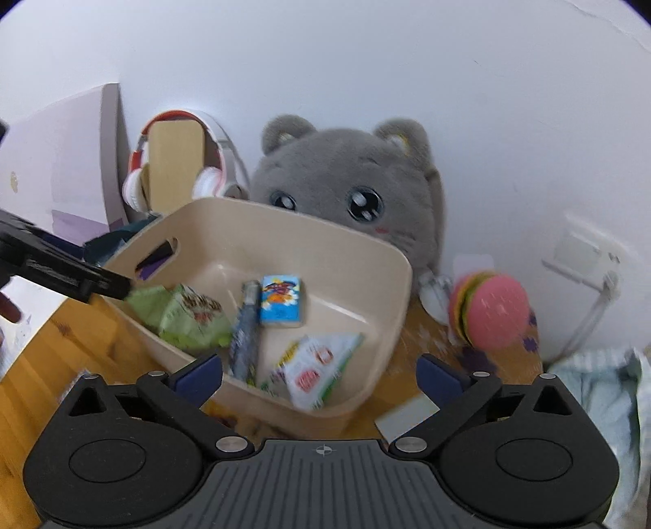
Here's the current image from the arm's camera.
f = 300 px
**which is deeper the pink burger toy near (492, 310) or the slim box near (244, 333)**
slim box

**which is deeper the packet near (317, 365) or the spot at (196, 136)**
spot at (196, 136)

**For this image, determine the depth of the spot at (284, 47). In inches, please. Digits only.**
11.8

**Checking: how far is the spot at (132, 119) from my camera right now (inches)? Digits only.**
17.3

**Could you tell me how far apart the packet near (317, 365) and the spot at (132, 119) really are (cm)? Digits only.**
56.3

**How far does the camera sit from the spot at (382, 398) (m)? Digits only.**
0.317

